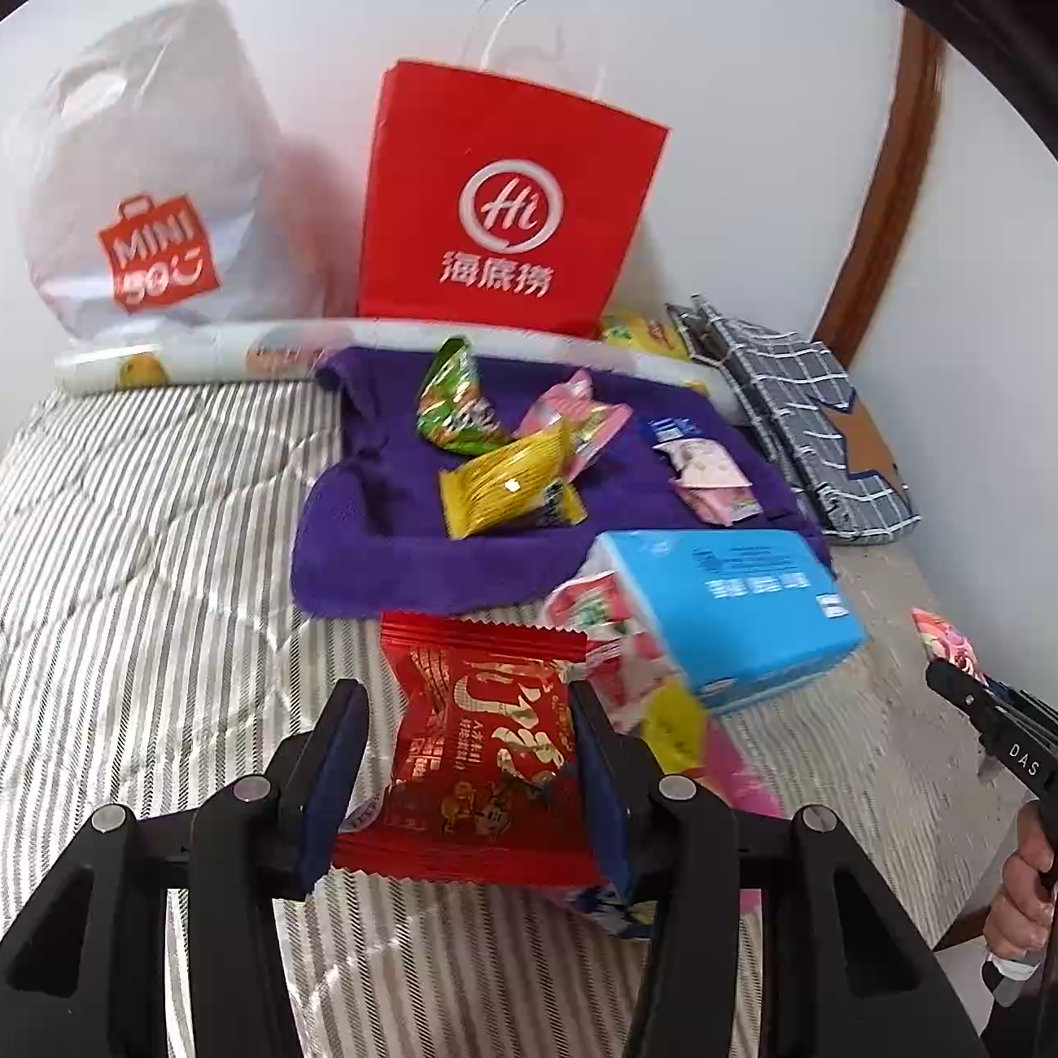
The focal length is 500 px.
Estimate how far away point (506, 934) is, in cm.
14.7
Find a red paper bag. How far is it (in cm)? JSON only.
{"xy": [504, 189], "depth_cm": 31.6}
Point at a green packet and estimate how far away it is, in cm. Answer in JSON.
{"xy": [455, 417], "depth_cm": 31.2}
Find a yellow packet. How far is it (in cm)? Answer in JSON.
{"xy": [513, 483], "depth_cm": 25.3}
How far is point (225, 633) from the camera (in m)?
0.212
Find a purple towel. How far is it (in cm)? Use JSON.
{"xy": [373, 548], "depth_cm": 21.4}
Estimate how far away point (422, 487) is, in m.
0.296
